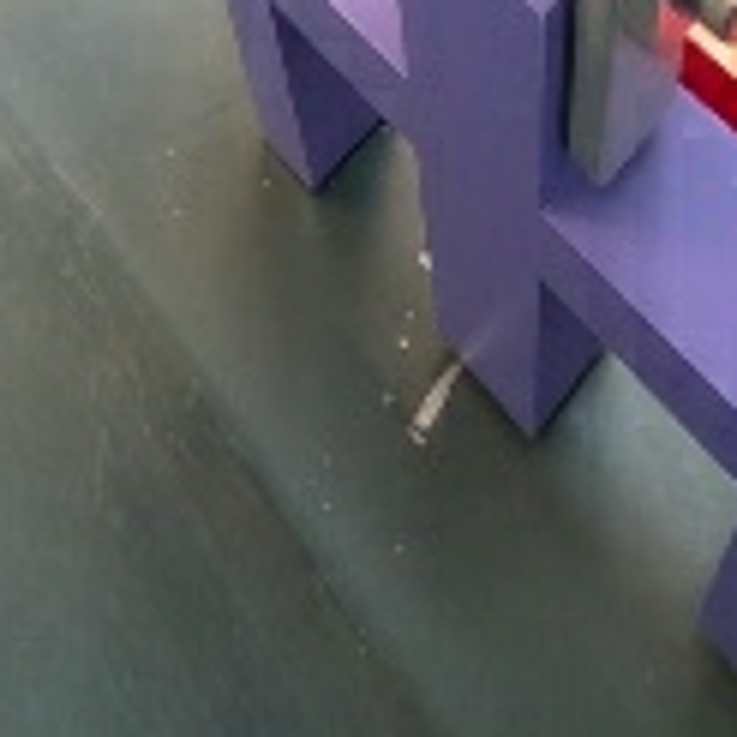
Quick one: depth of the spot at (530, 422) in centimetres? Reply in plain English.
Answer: Measured from the camera, the spot at (530, 422) is 20.3 centimetres away.
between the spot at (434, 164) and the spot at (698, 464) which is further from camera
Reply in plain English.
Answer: As for the spot at (434, 164) and the spot at (698, 464), the farther away is the spot at (698, 464).
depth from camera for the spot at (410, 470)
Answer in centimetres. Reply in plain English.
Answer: From the look of it, the spot at (410, 470) is 21.0 centimetres from the camera.
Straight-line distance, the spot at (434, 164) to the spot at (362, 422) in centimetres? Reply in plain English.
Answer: Straight-line distance, the spot at (434, 164) to the spot at (362, 422): 5.8 centimetres.
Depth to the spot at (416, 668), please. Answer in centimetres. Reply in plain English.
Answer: In this image, the depth of the spot at (416, 668) is roughly 19.7 centimetres.
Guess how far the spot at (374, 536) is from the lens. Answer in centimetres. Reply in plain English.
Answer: The spot at (374, 536) appears at a camera distance of 20.7 centimetres.
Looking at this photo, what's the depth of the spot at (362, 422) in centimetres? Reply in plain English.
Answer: From the viewpoint of this photo, the spot at (362, 422) is 21.5 centimetres away.
